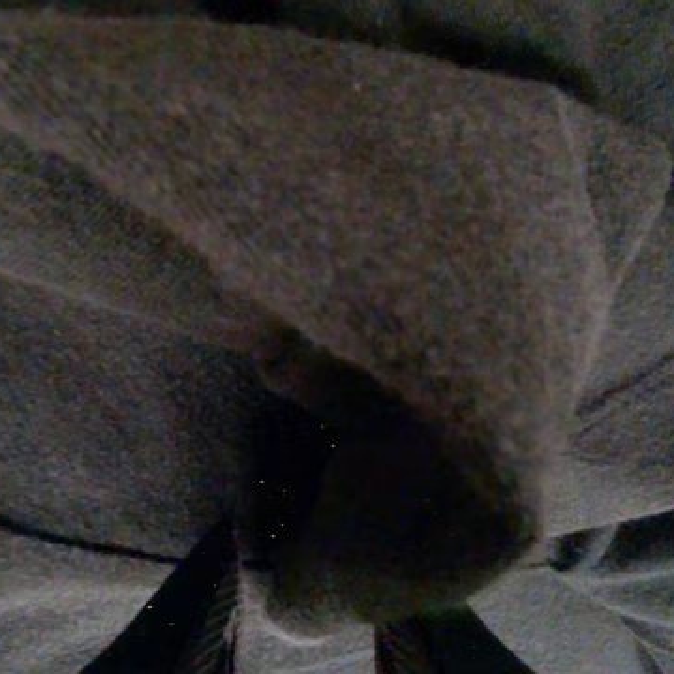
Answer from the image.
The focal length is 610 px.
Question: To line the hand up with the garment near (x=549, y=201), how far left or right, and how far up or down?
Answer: 2.7 centimetres right, 5.6 centimetres up

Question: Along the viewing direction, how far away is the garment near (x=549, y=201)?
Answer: 6.5 centimetres

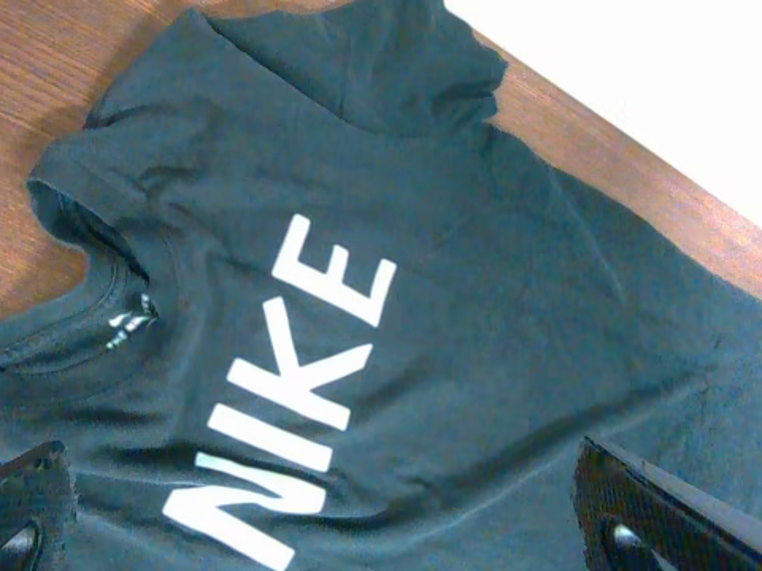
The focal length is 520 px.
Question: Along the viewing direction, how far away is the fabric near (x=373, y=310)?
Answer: 35.8 centimetres

